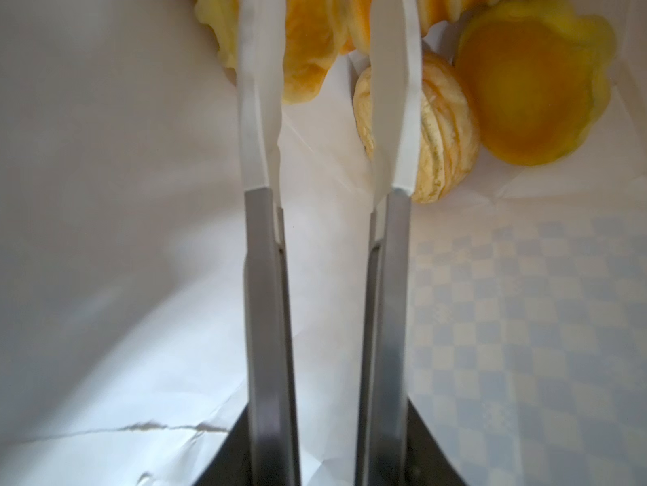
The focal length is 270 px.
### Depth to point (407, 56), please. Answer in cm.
Around 7.7 cm.

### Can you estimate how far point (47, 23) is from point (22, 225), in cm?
Roughly 6.7 cm in a straight line.

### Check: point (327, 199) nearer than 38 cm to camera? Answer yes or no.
yes

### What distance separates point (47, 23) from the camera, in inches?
Around 3.6 in.

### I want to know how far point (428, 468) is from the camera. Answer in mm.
Point (428, 468) sits about 61 mm away.

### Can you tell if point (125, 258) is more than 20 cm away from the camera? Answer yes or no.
no

